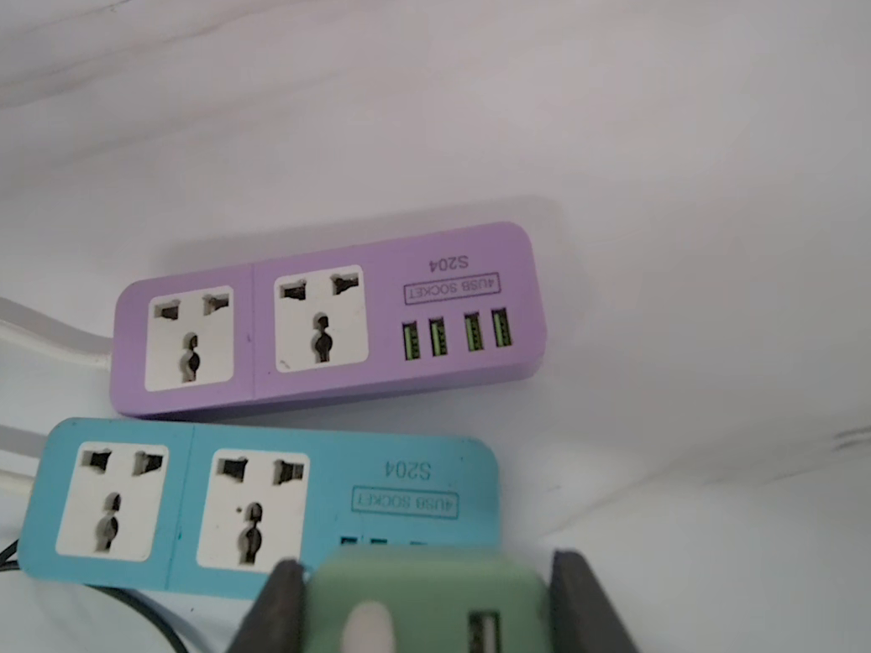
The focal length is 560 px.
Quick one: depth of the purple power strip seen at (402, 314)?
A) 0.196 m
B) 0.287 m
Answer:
A
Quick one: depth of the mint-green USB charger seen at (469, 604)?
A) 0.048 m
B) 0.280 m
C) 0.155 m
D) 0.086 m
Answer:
D
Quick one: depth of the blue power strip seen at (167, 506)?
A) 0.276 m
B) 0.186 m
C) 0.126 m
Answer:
B
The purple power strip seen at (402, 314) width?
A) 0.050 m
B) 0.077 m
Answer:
A
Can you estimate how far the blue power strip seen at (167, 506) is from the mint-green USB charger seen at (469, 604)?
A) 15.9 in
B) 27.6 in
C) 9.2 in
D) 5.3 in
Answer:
D
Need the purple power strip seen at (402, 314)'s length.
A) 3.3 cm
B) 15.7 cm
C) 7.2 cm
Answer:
B
